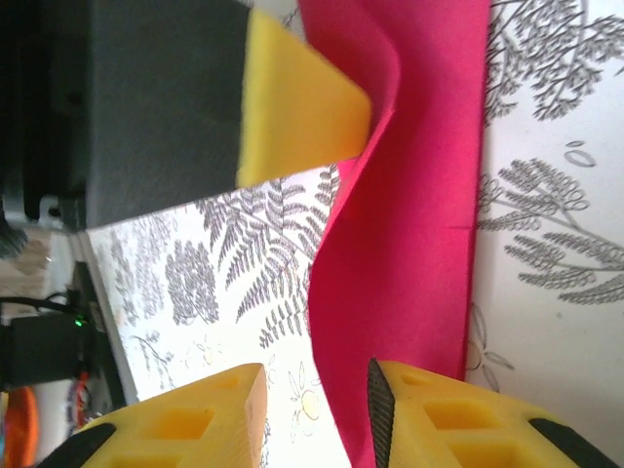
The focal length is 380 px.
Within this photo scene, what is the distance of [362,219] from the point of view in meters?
0.117

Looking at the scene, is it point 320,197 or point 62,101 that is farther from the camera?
point 320,197

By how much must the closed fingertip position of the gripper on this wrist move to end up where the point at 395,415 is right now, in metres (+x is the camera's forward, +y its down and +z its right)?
(-0.025, -0.003, 0.013)

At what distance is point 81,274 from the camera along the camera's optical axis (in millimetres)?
407

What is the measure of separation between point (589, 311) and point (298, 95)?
78mm

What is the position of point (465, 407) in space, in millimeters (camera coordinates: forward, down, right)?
(70, 32, 28)

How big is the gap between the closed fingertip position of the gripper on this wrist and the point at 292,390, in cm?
6.4

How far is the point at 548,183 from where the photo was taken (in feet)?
0.285

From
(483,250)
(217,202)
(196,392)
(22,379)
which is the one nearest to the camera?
(196,392)

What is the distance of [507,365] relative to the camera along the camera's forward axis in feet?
0.300

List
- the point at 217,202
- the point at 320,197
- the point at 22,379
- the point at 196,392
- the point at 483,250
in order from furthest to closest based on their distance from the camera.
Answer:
the point at 22,379, the point at 217,202, the point at 320,197, the point at 483,250, the point at 196,392

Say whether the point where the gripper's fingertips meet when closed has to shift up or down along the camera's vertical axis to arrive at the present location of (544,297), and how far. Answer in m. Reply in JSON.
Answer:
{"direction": "up", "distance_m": 0.021}

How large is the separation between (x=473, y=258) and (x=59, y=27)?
0.109m

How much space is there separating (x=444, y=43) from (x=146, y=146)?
0.273ft

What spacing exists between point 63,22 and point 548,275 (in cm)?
11.9

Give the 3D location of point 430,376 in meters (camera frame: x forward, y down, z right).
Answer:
(0.079, 0.030, 0.024)

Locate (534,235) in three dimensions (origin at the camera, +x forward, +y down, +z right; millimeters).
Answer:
(89, 0, 52)

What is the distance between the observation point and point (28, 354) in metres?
0.319

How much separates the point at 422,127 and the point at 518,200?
0.033 meters

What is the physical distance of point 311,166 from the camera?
0.297 feet

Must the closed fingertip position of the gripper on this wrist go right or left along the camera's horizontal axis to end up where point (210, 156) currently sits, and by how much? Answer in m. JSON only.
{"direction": "left", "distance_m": 0.023}

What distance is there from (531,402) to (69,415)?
0.453 m

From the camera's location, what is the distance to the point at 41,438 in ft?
1.909

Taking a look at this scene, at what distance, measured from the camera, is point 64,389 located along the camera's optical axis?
44.5 centimetres

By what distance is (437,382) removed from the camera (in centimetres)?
7.6

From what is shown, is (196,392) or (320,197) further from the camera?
(320,197)

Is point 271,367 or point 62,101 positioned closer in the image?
point 62,101
